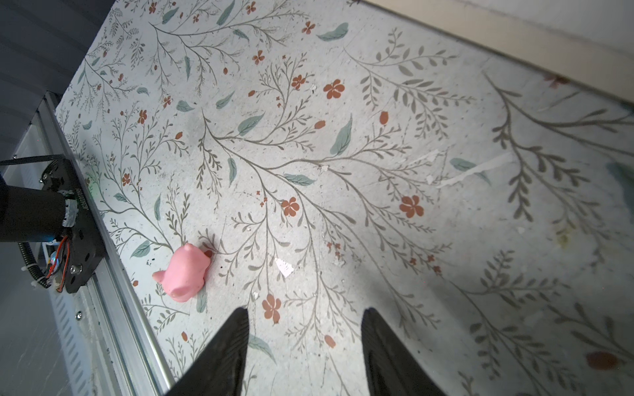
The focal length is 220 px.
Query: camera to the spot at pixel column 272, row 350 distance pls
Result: Its depth is about 6.5 inches.
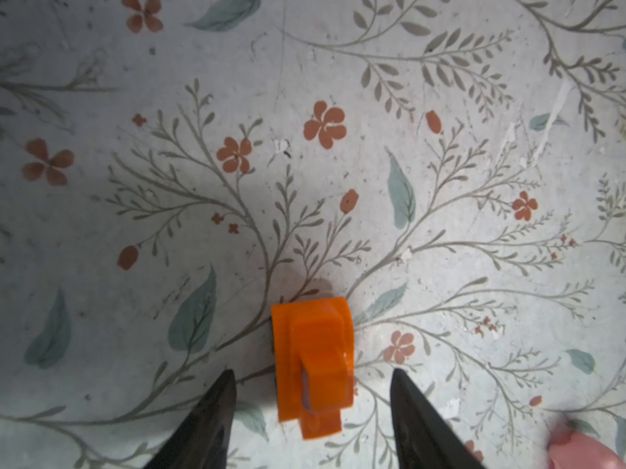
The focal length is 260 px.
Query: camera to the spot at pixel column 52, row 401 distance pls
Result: Its depth is about 3.6 inches.
